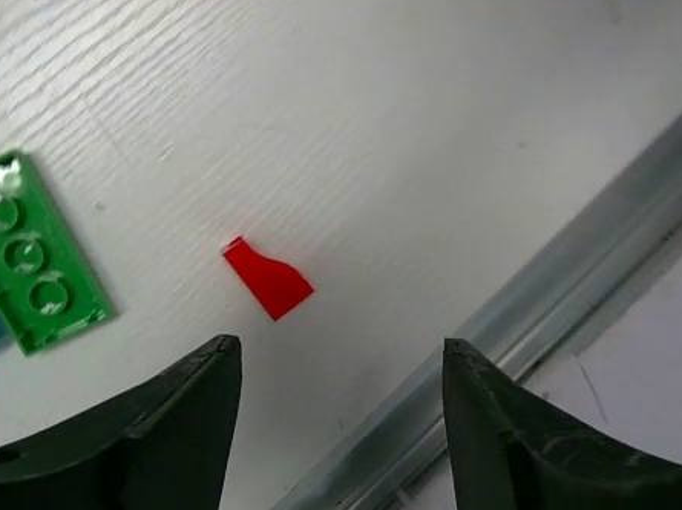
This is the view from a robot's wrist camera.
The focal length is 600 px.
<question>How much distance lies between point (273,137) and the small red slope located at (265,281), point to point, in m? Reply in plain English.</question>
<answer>Somewhere around 0.055 meters.</answer>
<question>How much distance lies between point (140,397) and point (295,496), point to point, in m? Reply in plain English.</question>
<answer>Somewhere around 0.171 meters.</answer>
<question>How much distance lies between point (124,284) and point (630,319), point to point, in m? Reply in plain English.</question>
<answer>Somewhere around 0.220 meters.</answer>
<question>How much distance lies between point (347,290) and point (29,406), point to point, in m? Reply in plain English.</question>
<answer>Somewhere around 0.127 meters.</answer>
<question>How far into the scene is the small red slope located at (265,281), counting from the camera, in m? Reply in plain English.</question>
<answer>0.222 meters, roughly.</answer>
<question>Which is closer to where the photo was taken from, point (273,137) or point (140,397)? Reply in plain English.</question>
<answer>Point (140,397) is closer.</answer>
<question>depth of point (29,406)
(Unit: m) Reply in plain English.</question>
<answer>Somewhere near 0.223 meters.</answer>
